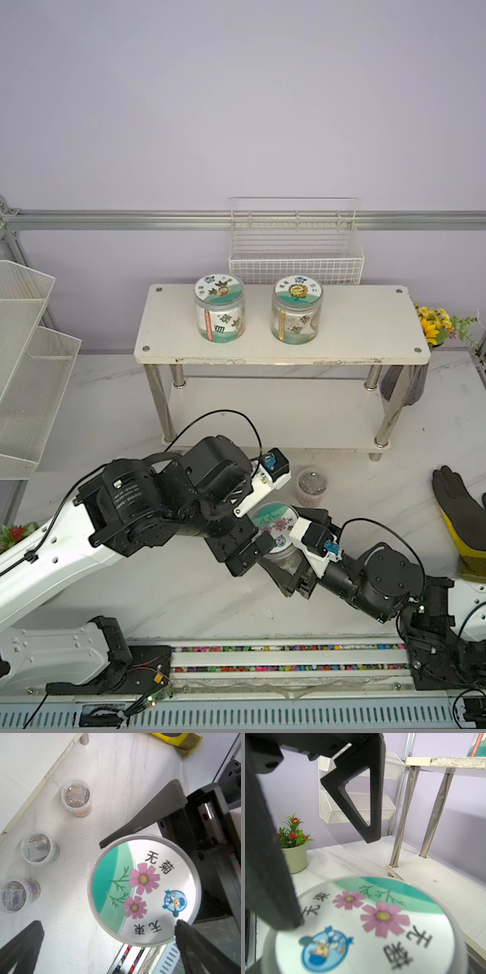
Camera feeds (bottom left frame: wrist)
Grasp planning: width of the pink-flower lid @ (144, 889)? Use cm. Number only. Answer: 8.2
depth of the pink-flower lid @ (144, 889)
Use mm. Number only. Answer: 101
